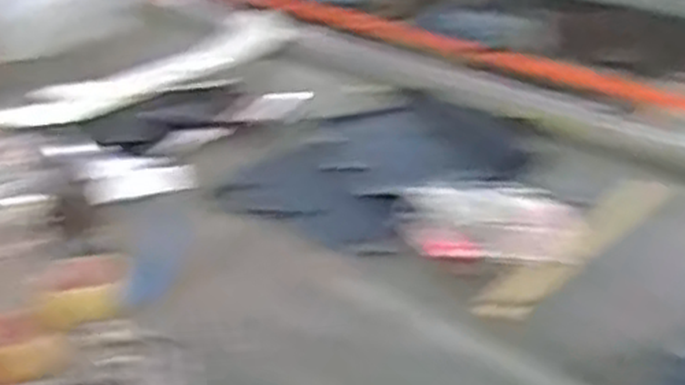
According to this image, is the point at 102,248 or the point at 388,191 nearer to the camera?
the point at 102,248

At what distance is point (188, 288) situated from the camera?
1.229m

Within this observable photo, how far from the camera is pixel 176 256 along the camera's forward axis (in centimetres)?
128.3

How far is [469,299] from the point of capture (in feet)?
4.040

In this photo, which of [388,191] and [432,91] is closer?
[388,191]

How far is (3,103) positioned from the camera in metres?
1.928

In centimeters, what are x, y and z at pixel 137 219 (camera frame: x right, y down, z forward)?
(-31.2, 4.2, 134.5)

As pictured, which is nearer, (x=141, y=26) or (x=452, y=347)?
(x=452, y=347)

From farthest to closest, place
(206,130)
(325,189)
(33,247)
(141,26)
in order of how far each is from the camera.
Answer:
(141,26) > (206,130) > (325,189) > (33,247)

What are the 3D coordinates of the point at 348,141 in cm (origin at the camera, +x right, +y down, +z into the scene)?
(1.2, -9.7, 167.7)

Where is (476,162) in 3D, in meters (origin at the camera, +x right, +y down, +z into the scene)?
(0.255, -0.058, 1.675)

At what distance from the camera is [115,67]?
1.972 m

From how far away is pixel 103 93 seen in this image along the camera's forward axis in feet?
6.359

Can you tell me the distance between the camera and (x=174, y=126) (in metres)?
1.746

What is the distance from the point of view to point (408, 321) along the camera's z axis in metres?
1.204

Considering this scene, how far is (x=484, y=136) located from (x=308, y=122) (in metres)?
0.345

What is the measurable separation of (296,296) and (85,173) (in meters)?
0.532

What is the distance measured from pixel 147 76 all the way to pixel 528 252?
3.374 ft

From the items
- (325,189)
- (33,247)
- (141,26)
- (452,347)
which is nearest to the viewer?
(452,347)

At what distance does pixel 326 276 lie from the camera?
127.2cm

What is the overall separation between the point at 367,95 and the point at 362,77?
5.7 centimetres

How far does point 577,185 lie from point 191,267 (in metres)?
0.797

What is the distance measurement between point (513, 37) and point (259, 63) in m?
1.134
